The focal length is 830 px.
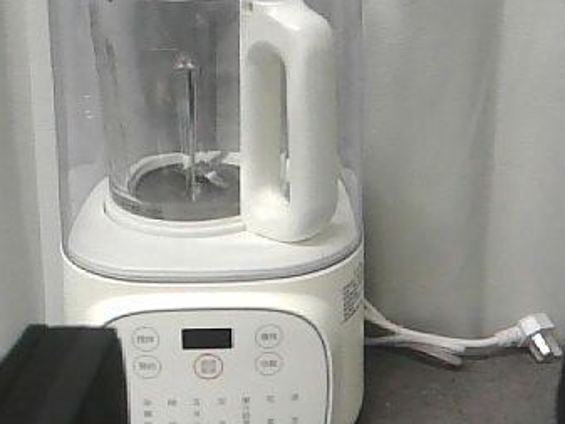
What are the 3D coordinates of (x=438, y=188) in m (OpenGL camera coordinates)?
(0.130, 0.019, -0.681)

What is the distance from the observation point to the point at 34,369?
100mm

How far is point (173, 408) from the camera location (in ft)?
1.723

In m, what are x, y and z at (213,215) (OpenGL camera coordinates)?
(-0.044, -0.002, -0.547)

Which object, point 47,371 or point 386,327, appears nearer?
point 47,371

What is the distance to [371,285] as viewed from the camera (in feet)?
2.348

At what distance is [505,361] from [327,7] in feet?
1.203

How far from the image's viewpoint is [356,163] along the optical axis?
0.575 m

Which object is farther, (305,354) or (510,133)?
(510,133)

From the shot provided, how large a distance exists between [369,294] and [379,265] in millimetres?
29

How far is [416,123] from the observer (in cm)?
65.7

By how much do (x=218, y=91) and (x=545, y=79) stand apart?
289mm

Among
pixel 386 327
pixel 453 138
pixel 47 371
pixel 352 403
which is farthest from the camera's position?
pixel 386 327

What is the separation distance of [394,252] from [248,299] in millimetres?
233

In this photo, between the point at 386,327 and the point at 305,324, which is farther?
the point at 386,327

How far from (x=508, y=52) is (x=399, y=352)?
27.0cm

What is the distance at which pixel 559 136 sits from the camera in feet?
2.198

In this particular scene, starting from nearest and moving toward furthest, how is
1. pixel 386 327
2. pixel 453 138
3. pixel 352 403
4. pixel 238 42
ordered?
1. pixel 238 42
2. pixel 352 403
3. pixel 453 138
4. pixel 386 327

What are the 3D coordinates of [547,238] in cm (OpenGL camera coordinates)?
(22.7, -2.3, -70.0)

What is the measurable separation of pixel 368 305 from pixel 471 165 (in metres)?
0.152

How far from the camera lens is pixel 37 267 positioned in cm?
72.1

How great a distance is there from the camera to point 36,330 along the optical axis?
0.358 feet

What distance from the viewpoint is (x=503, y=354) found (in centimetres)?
70.9
